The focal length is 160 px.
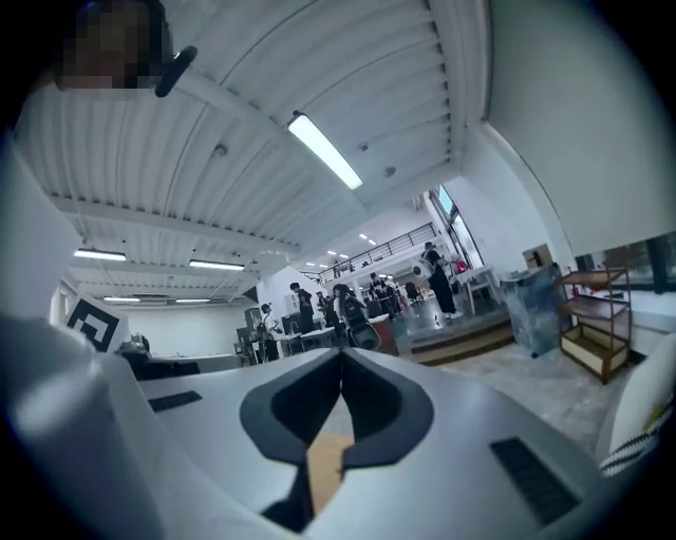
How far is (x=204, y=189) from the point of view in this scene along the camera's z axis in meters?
1.498

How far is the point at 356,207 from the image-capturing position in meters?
2.754

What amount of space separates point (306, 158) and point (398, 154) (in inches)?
51.82

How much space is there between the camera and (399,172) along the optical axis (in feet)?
7.558

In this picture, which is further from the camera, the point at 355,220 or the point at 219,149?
the point at 355,220

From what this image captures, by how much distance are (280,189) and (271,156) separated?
54.2 centimetres

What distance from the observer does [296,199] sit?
2320 millimetres

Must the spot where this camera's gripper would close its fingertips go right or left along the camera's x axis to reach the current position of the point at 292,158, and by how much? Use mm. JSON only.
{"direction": "left", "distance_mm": 572}

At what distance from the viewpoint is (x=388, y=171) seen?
176.0 centimetres

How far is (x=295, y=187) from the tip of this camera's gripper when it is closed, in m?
2.404

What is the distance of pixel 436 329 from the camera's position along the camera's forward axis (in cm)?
242.4

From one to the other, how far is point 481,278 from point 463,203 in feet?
5.331

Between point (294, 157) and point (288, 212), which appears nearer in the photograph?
point (294, 157)

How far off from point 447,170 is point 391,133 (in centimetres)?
138.9

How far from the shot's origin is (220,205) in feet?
6.045

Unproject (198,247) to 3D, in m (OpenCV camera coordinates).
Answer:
(-2.778, -0.463, 2.478)

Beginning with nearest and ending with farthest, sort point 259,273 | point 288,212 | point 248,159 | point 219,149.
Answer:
point 219,149 → point 248,159 → point 288,212 → point 259,273

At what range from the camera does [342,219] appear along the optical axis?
3215 millimetres

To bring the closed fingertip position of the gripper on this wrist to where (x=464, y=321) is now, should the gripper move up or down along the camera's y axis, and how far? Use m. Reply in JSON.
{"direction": "down", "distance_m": 0.767}

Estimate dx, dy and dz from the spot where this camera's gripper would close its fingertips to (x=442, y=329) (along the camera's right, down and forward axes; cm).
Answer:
(167.7, 91.9, 221.1)

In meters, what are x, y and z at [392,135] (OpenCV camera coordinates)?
(0.640, -1.705, 1.602)

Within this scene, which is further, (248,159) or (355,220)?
(355,220)

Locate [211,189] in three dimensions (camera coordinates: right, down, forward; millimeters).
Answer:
(-1623, -1028, 1552)

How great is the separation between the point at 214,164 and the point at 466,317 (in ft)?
13.623

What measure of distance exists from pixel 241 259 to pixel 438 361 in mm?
4347

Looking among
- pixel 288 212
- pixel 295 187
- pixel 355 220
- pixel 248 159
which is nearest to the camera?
pixel 248 159

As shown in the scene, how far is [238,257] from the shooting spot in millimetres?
3393
